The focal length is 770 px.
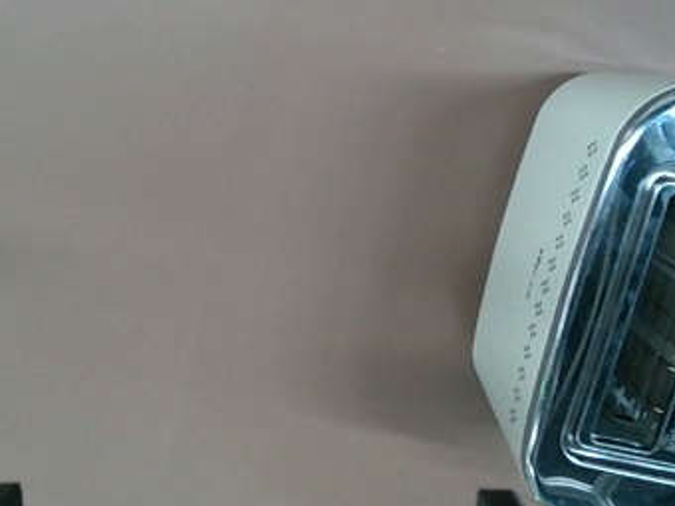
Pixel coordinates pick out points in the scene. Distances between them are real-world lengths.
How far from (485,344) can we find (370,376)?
4.05 inches

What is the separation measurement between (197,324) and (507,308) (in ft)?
0.768

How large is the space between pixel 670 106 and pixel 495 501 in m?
0.281

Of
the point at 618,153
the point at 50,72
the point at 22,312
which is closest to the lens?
the point at 618,153

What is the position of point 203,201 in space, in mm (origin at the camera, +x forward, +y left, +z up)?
(563, 99, 38)

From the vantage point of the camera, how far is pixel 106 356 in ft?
1.950

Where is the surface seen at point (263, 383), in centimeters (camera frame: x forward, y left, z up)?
(60.1, 5.8, -10.2)

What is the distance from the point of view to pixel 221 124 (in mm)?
548

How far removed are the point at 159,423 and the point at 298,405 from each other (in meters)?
0.112

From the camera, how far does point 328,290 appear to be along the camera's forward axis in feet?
1.908

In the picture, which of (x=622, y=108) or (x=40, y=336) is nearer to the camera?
(x=622, y=108)

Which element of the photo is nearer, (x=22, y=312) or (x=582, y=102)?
(x=582, y=102)

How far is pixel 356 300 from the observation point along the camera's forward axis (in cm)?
58.4

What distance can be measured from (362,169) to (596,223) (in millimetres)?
208

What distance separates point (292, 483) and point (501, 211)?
0.272 meters

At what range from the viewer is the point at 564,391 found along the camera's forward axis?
1.358 ft

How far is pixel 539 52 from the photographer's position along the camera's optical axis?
537 millimetres

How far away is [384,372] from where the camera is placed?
0.599 metres

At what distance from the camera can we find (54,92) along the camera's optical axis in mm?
540

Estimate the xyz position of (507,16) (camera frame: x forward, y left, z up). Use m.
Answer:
(0.530, -0.117, 0.164)

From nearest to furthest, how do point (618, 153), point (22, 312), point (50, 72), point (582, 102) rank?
point (618, 153) < point (582, 102) < point (50, 72) < point (22, 312)

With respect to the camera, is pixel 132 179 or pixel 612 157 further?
pixel 132 179

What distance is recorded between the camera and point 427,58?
53.7 cm
